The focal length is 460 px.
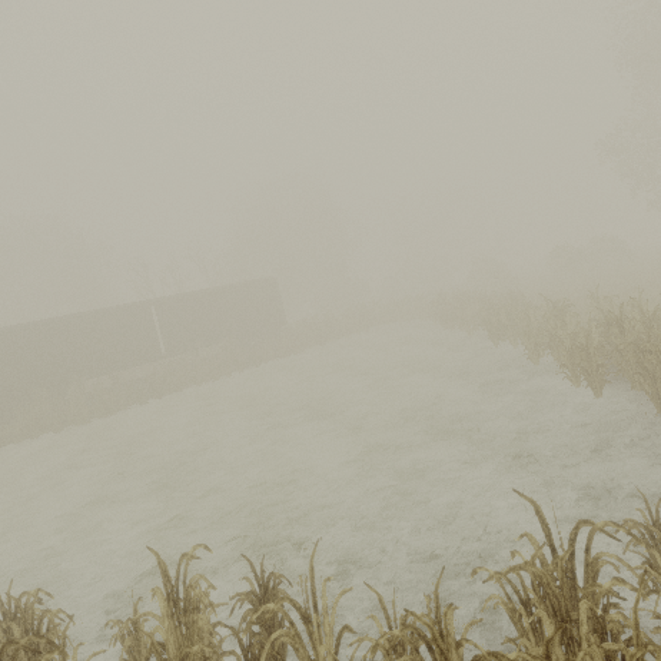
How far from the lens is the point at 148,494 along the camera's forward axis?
13.0 meters

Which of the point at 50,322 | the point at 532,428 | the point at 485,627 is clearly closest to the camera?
the point at 485,627

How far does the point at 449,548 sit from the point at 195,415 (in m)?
16.5

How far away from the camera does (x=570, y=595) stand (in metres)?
3.94

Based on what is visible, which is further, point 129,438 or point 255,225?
point 255,225

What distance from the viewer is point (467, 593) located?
5.99 meters

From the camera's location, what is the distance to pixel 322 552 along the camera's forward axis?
7859 mm

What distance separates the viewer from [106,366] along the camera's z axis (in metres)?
27.1

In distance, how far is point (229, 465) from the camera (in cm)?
1369

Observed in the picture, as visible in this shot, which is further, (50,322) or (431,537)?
(50,322)

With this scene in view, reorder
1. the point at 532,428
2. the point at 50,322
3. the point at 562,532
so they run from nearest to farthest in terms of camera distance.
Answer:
1. the point at 562,532
2. the point at 532,428
3. the point at 50,322

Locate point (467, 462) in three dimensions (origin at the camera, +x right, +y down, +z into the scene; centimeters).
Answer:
(286, 274, 967)

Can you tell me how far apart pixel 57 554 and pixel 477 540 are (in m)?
8.90

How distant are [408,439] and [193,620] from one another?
803cm

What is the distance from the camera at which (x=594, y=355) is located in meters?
10.6

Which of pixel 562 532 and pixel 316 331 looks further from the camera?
pixel 316 331

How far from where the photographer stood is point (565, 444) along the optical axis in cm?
919

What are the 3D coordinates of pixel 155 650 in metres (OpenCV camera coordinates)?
(-1.46, 2.66, 4.05)

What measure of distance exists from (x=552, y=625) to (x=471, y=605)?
8.99 ft

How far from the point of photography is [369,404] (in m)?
16.0
